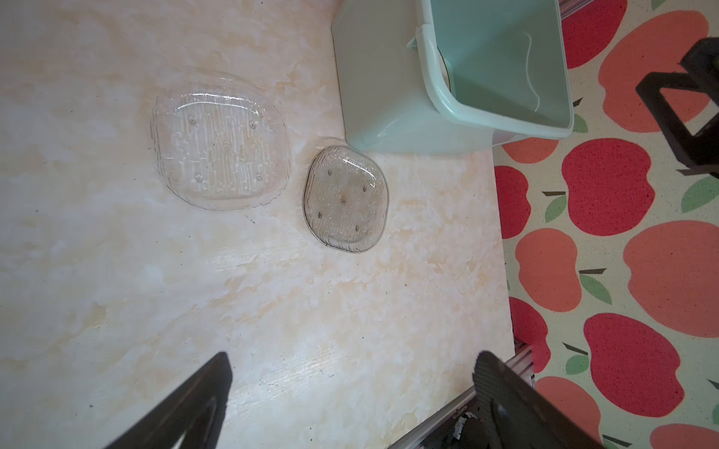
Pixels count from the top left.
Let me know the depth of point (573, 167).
approximately 22 inches
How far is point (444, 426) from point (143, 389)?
approximately 18 inches
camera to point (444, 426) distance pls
approximately 18 inches
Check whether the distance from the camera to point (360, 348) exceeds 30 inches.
no
